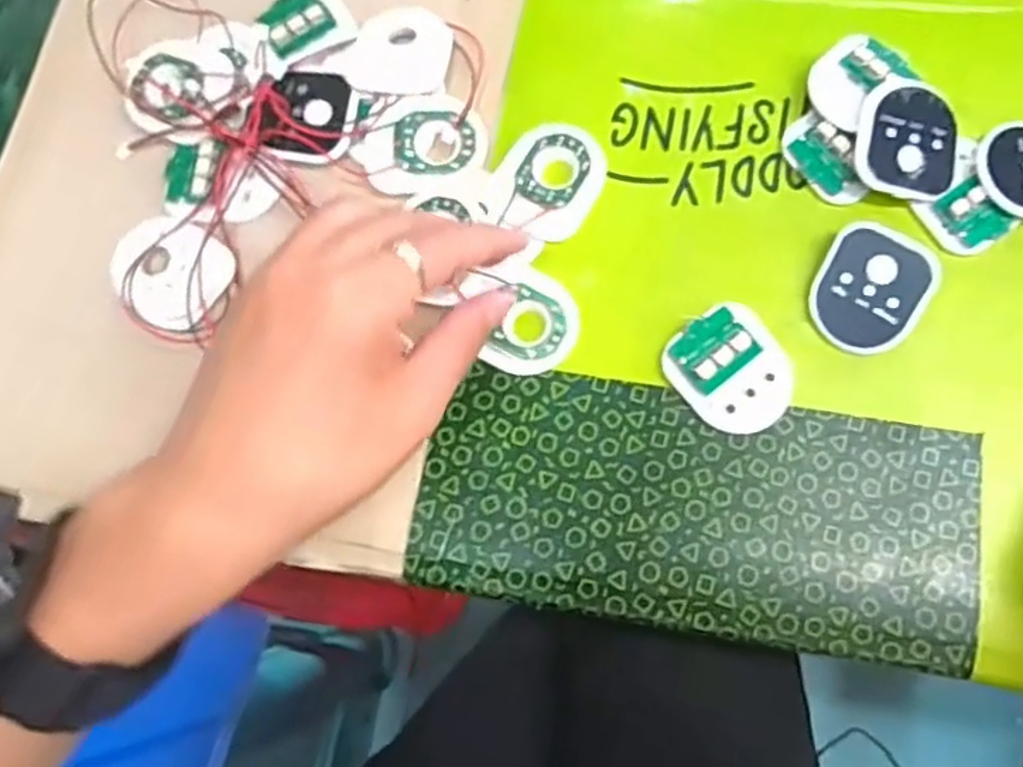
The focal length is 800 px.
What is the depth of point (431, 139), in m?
0.387
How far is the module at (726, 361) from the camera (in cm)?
36.6
